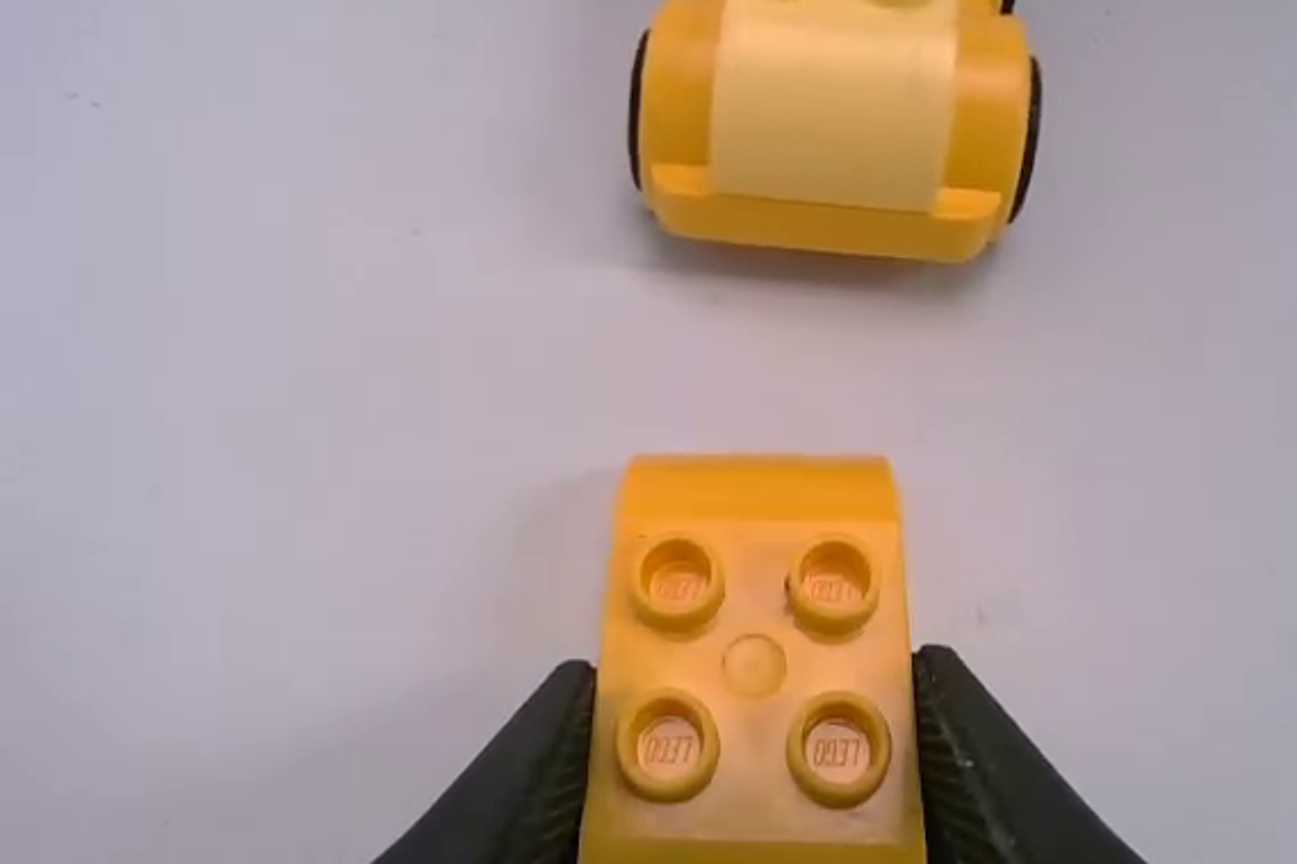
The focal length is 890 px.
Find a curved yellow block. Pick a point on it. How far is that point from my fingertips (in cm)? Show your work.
Where the fingertips would meet: pixel (753, 705), depth ~ 9.5 cm
Curved yellow block: pixel (753, 778), depth ~ 7.9 cm
Forward = object depth - fingertip depth = 7.9 - 9.5 = -1.6 cm
Right of the fingertips ~ 0.0 cm
Down from the fingertips ~ 0.1 cm
Straight-line distance = sqrt(forward**2 + right**2 + down**2) = sqrt((-1.6)**2 + 0.0**2 + 0.1**2) = 1.6 cm
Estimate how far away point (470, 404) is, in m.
0.131
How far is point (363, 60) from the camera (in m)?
0.176
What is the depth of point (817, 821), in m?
0.078
